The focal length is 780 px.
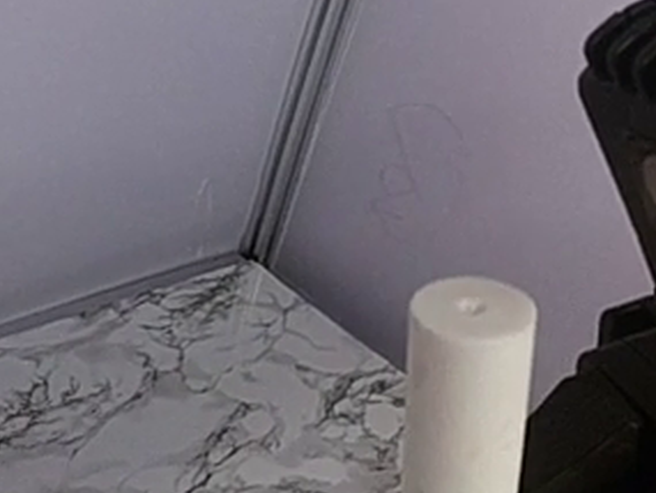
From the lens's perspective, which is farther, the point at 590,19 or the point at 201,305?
the point at 201,305

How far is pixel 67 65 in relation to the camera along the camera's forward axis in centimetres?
61.3

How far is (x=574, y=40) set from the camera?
657 millimetres

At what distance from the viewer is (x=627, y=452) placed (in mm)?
132

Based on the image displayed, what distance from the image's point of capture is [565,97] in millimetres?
676

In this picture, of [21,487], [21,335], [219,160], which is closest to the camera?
[21,487]

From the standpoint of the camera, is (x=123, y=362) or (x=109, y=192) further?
(x=109, y=192)

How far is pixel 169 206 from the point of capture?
2.612 ft

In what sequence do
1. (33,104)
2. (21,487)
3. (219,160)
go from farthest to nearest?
(219,160) > (33,104) > (21,487)

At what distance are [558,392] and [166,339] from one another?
61.6 cm

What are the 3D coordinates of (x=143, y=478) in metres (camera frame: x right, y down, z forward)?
(-0.144, 0.178, 0.574)

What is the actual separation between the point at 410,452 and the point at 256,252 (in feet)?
2.746

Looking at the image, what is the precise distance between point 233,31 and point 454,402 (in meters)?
0.693

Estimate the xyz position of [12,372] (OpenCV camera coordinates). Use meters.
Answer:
(-0.271, 0.107, 0.625)

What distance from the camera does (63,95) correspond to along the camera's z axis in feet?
2.055

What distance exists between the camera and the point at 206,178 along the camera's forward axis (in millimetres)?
819

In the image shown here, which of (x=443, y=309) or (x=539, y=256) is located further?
(x=539, y=256)

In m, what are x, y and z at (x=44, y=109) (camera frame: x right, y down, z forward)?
(-0.238, -0.112, 0.618)

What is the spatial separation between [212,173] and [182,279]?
0.116 m

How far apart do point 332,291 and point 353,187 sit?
4.97 inches

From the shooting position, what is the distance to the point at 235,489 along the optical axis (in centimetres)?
59.2

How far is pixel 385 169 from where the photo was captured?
81.8 centimetres

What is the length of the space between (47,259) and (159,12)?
0.249 m
